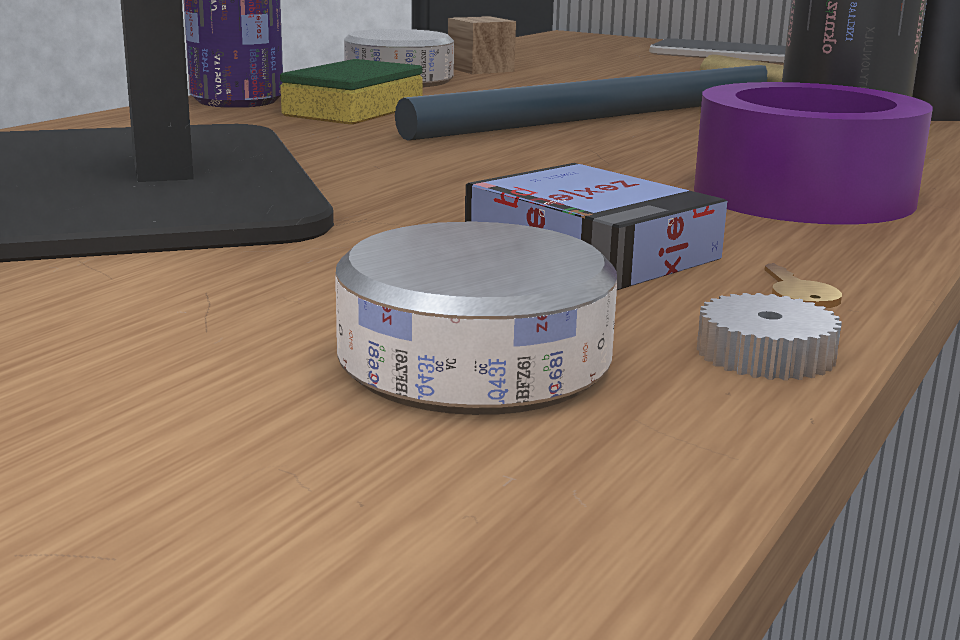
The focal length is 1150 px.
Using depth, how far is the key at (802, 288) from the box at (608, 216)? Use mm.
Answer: 77 millimetres
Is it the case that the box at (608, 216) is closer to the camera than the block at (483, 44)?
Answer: yep
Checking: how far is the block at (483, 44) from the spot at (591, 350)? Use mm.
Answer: 651 millimetres
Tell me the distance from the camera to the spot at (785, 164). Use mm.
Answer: 521 millimetres
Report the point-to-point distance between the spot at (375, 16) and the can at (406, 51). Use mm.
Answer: 3064 millimetres
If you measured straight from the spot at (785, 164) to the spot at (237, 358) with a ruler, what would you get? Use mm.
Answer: 281 millimetres
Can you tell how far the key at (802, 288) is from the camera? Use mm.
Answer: 427 millimetres
